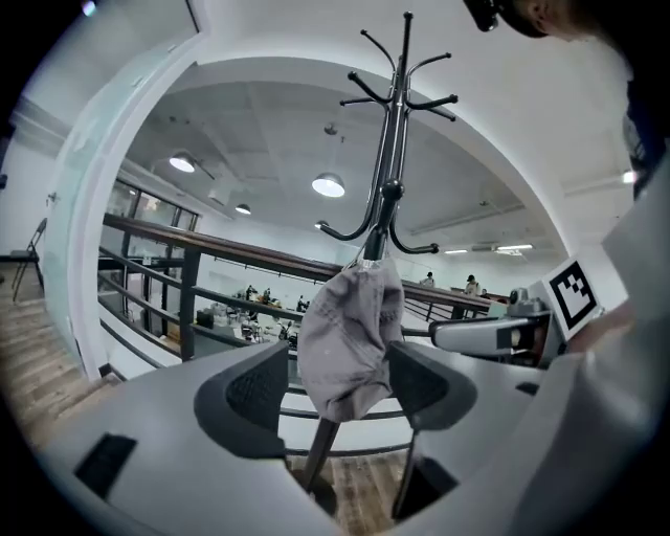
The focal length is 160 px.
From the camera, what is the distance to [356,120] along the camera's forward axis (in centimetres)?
196.8

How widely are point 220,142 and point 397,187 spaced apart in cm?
465.4

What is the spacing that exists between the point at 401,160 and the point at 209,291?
79.8 cm

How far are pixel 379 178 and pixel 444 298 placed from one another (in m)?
0.618

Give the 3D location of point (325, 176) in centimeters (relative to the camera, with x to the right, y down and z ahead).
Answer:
(-17.2, -130.3, 209.9)

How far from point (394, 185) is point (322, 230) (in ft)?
0.735

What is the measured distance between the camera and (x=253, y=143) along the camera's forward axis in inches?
108.46

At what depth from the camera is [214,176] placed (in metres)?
2.987

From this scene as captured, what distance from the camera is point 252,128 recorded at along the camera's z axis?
2.303m

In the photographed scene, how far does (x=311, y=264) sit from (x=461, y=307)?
71.8cm

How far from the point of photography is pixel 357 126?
2065mm

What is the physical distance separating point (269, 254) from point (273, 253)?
16 mm

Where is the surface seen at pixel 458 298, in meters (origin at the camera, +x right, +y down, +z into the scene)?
(0.558, 0.150, 0.618)

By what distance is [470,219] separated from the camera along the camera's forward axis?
361.4 centimetres

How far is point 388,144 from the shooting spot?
0.261m

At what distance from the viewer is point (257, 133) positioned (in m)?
2.452

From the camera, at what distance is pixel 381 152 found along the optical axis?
26.8 cm

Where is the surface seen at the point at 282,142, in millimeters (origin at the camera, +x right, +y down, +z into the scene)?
(-1146, -2589, 2713)
